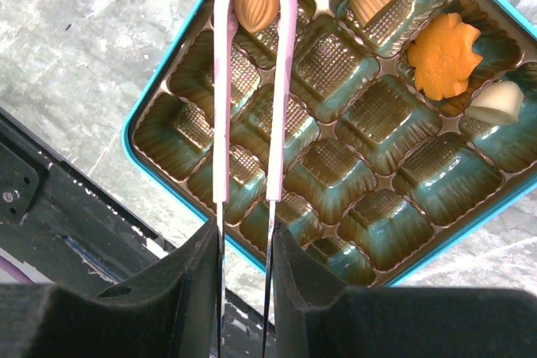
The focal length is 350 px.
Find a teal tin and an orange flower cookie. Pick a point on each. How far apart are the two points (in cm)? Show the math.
Teal tin: pixel (158, 77), depth: about 18.9 cm
Orange flower cookie: pixel (443, 55), depth: about 17.6 cm
Offset across the image: about 15.1 cm
Depth offset = 18.9 - 17.6 = 1.3 cm
Total distance = sqrt(offset across the image^2 + depth offset^2) = sqrt(15.1^2 + 1.3^2) = 15.2 cm
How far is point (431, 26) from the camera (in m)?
0.177
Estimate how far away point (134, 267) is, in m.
0.314
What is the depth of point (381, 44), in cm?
19.1
